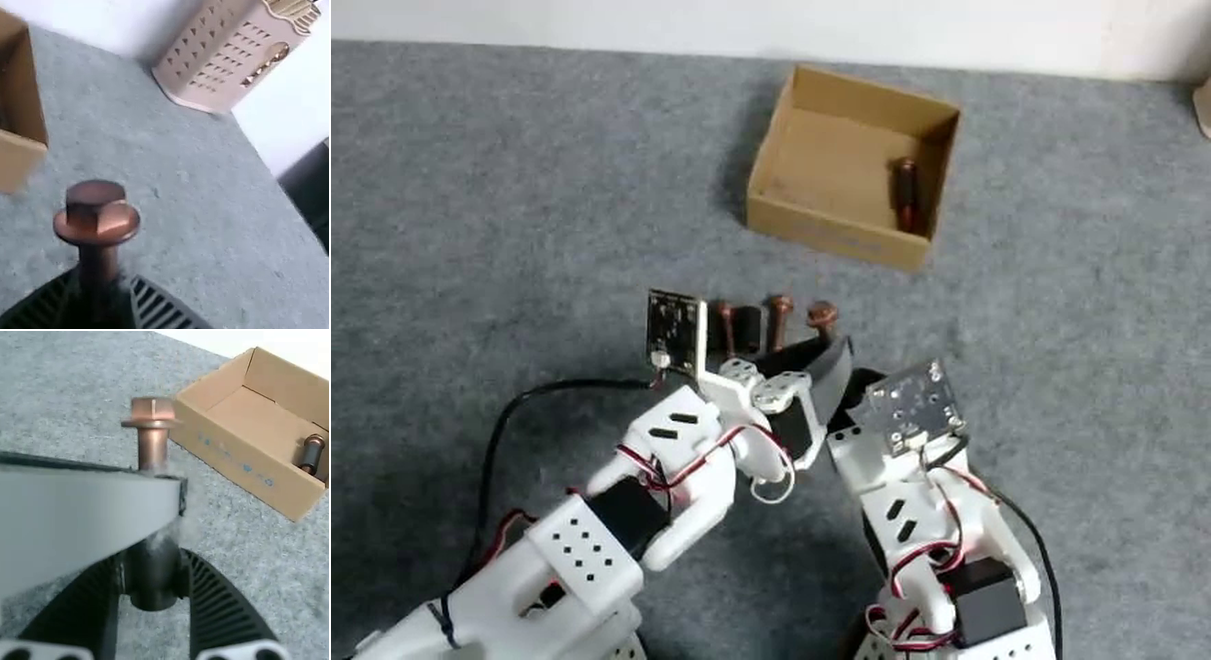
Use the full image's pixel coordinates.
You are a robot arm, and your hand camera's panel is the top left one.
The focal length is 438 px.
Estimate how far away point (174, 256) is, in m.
0.384
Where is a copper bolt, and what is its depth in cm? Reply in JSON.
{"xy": [96, 216], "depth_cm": 10.2}
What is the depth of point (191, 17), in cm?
57.7
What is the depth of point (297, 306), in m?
0.462
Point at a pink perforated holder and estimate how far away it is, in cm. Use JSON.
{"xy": [232, 40], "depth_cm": 53.3}
